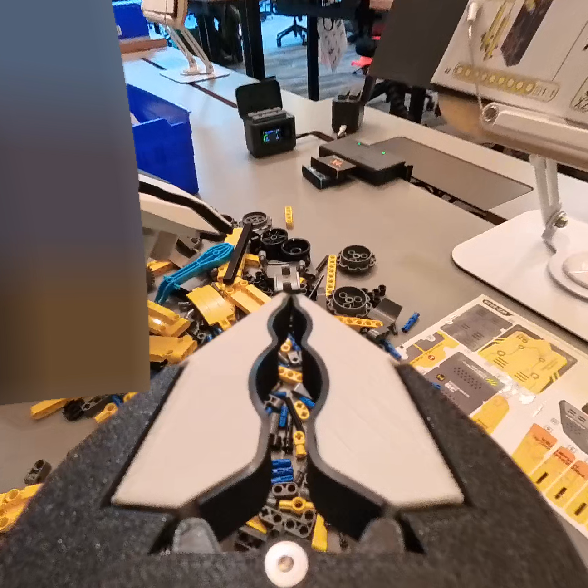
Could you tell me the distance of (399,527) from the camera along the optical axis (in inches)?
2.25

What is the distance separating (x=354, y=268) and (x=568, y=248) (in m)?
0.219

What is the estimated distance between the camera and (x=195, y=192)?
1.748ft

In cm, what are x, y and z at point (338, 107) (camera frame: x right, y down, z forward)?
(7.7, -31.4, 66.5)

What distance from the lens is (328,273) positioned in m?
0.367

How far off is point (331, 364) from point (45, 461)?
0.772 feet

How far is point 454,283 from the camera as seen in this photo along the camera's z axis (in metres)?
0.356

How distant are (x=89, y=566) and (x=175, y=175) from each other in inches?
19.82

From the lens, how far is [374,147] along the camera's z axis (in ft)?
2.066

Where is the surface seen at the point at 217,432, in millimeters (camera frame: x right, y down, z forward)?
(-16, 30, 75)

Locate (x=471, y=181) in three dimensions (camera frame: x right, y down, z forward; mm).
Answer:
(243, -151, 517)

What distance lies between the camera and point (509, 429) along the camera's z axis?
23.6cm

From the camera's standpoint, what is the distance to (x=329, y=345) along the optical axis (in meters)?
0.104

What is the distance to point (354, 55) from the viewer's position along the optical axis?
431.6 cm

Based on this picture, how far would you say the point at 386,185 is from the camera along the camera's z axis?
521 mm

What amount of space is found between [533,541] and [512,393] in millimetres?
238
